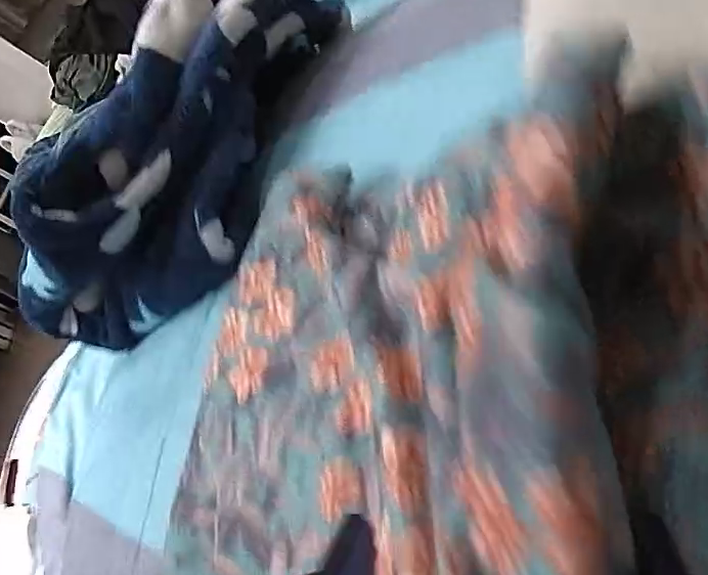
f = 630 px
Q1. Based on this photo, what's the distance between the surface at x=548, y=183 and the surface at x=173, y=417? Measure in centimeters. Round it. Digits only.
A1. 28

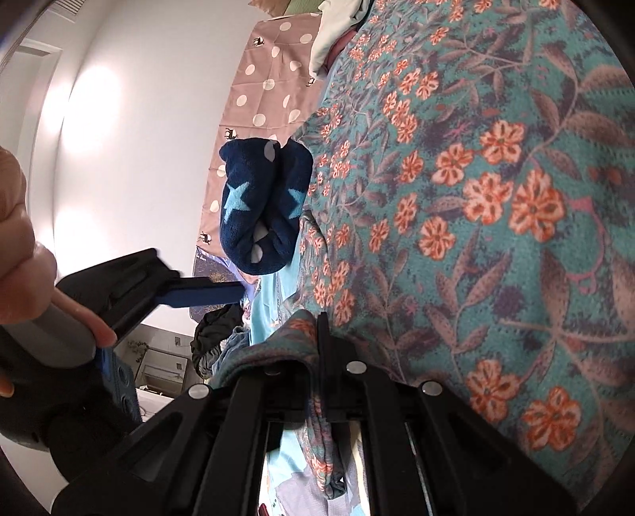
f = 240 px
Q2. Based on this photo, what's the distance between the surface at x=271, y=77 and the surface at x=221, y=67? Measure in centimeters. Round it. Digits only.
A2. 42

